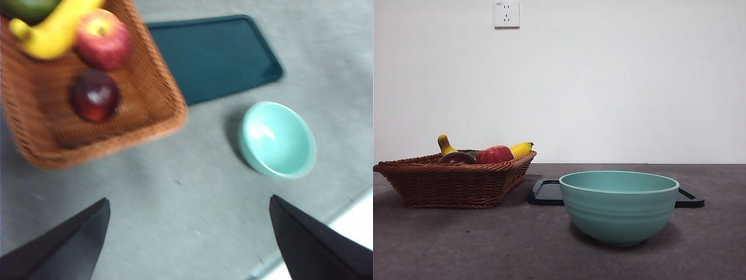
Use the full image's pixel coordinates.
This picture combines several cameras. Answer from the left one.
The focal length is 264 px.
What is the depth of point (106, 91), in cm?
31.5
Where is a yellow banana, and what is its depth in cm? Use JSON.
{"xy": [55, 30], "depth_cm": 33.6}
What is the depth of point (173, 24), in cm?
48.5
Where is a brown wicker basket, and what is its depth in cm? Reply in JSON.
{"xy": [158, 87], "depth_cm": 37.0}
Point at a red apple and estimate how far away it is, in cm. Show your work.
Location: (103, 39)
Endpoints: (90, 63), (117, 17)
Apparent span = √((117 - 90)² + (63 - 17)²) = 53 px
Real span ≈ 7.0 cm
Distance from the camera = focal length · real span / apparent span = 264 · 7.0 / 53 = 34.9 cm
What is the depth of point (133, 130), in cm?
37.1
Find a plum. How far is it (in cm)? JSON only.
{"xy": [94, 95], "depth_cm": 30.9}
